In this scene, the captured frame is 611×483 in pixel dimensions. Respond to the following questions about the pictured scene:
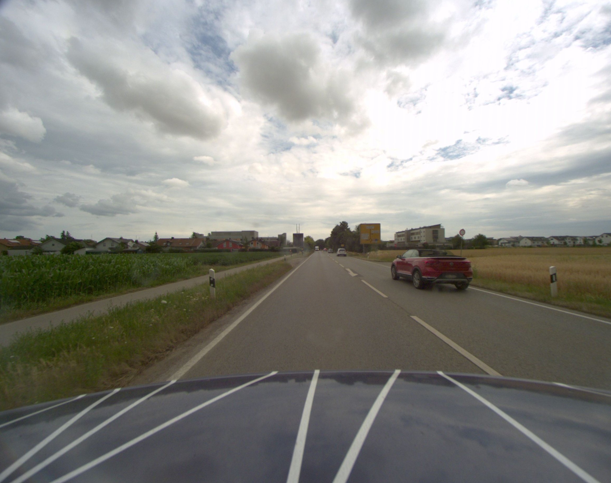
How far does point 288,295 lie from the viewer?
860 cm

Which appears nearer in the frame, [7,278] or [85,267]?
[7,278]

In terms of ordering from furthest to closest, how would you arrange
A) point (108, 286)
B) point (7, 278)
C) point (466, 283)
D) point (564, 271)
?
point (108, 286)
point (564, 271)
point (7, 278)
point (466, 283)

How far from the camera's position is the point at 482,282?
6130 millimetres

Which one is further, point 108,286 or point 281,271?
point 281,271

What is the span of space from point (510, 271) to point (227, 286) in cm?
1245

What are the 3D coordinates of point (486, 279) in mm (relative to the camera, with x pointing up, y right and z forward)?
(-1023, 4885, 6125)

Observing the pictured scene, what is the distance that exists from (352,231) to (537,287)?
1703 inches

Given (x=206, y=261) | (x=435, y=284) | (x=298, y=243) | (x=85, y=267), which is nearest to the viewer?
(x=435, y=284)

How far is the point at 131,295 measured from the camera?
1042cm

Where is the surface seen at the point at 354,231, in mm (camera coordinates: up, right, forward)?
(2115, 10844, 51151)

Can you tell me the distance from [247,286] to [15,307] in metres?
6.77

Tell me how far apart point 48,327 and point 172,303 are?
126 inches

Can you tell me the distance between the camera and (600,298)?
632cm

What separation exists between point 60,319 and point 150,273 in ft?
21.4

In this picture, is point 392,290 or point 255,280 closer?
point 392,290

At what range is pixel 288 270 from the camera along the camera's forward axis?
1711cm

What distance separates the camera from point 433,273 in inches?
281

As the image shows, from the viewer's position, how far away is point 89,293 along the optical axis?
1094 centimetres

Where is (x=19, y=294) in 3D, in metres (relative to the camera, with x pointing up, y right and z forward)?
(-1.63, -8.78, 7.79)

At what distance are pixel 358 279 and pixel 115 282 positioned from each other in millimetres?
11369

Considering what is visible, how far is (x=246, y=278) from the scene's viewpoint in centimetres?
1144

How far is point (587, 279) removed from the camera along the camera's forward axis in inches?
303
